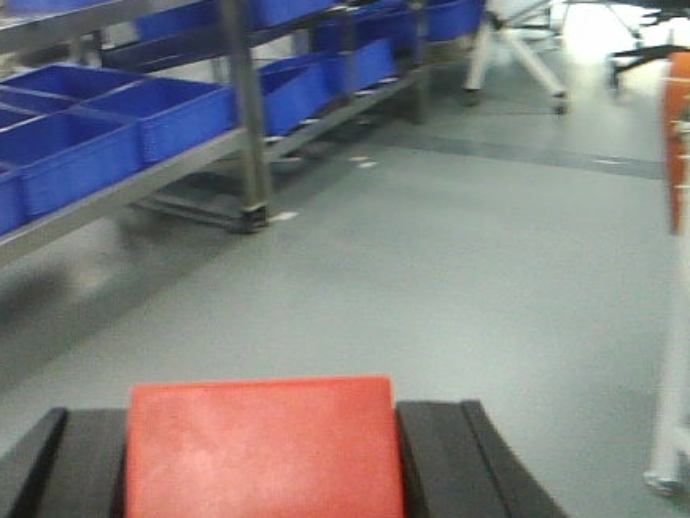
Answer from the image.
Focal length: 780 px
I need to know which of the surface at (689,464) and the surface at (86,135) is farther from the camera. The surface at (86,135)
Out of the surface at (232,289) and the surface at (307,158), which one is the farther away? The surface at (307,158)
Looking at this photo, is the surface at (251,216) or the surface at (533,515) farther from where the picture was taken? The surface at (251,216)
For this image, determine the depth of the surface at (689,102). Roughly 1.30 m
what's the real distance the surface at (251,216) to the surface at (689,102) Roughly 1.65 m
